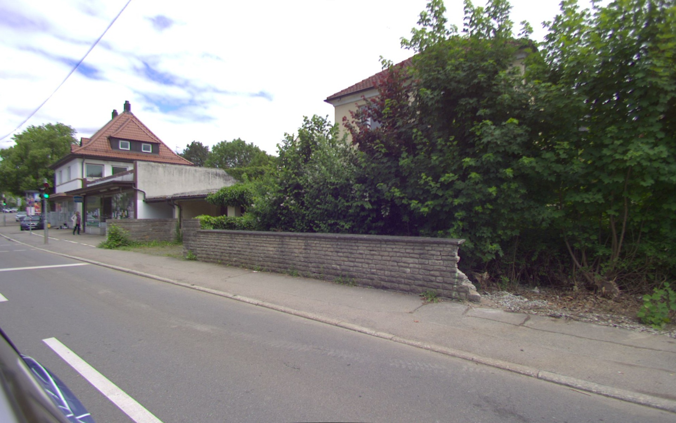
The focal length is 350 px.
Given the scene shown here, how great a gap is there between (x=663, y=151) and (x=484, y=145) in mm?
2794

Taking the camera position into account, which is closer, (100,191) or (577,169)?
(577,169)

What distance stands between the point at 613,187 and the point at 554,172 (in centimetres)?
97

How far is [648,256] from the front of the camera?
6.24 m

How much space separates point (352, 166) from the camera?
8.30 metres

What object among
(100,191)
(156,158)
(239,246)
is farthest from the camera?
(156,158)

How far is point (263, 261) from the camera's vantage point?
8887 mm

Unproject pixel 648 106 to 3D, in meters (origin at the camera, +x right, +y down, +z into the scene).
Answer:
(4.94, -1.58, 5.50)

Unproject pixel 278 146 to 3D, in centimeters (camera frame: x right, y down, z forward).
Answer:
(-158, -182, 1026)

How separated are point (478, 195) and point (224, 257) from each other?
6910 mm

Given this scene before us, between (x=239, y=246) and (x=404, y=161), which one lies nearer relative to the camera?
(x=404, y=161)

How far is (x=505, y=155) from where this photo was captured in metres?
6.24

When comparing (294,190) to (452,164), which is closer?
(452,164)

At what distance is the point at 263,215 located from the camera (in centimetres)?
1054

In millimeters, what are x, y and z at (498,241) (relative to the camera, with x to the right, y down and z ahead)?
(3330, 607, 7061)

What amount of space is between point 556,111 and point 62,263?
46.7 ft

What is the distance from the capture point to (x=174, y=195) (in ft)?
70.6

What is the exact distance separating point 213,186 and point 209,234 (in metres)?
14.3

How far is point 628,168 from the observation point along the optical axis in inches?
252

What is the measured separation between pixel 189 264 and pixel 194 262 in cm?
14

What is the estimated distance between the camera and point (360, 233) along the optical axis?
24.1 ft

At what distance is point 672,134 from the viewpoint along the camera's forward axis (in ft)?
18.7

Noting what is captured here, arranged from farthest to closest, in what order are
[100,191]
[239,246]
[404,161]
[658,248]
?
[100,191]
[239,246]
[404,161]
[658,248]
